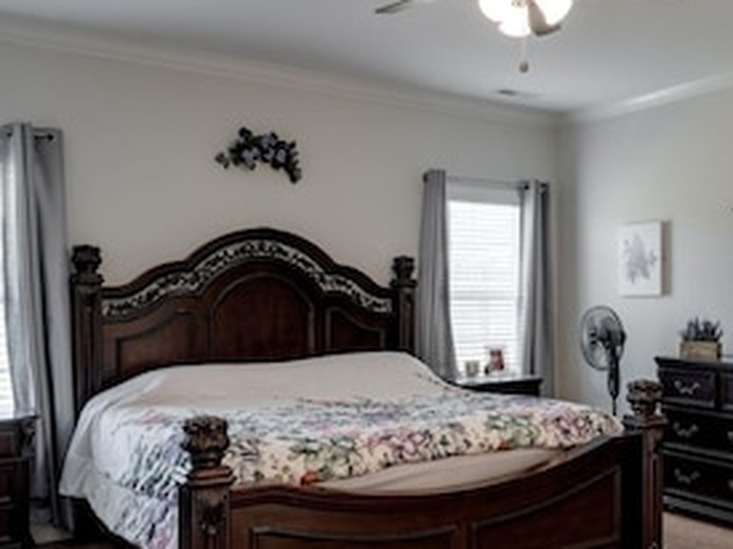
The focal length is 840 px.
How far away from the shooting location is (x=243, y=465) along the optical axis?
2.80m

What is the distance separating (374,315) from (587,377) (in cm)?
172

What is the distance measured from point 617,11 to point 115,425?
298 cm

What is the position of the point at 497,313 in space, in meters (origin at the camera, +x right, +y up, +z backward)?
(0.96, -0.28, -6.02)

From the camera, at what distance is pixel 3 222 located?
4.51 meters

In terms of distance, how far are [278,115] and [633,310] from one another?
265cm

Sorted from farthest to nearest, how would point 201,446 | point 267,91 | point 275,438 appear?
point 267,91, point 275,438, point 201,446

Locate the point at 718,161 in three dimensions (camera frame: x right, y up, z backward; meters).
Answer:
(2.17, 0.70, -4.96)

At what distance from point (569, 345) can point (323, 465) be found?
3683mm

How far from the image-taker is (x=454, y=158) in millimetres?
5880

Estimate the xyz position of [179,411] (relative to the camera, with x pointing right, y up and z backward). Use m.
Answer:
(-0.83, -0.63, -3.99)

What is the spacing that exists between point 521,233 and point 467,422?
302 centimetres

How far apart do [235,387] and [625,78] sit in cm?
296

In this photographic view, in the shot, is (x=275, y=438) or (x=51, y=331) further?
(x=51, y=331)

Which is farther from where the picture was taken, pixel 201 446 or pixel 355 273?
pixel 355 273

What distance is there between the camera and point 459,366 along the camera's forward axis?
19.0 feet

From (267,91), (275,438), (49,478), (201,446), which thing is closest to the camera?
(201,446)

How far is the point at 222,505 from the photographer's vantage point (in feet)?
8.65

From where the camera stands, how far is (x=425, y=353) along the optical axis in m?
5.54

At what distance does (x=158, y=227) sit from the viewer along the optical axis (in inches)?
194

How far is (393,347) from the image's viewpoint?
5462 millimetres

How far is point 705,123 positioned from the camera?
199 inches

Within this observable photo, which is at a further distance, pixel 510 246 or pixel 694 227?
pixel 510 246
